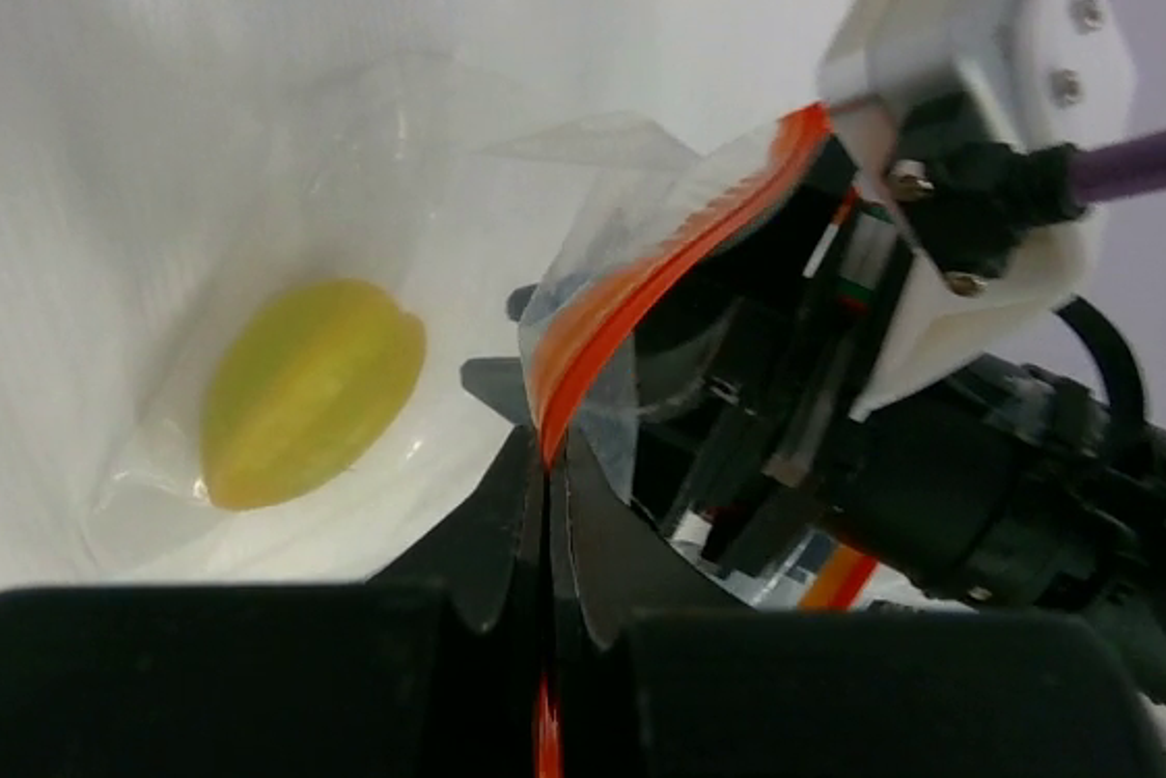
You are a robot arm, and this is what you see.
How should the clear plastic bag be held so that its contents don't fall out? By its top edge, with the opening facing up
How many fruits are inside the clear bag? One
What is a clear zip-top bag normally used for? Storing food or small items
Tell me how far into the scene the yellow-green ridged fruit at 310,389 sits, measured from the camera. 318 millimetres
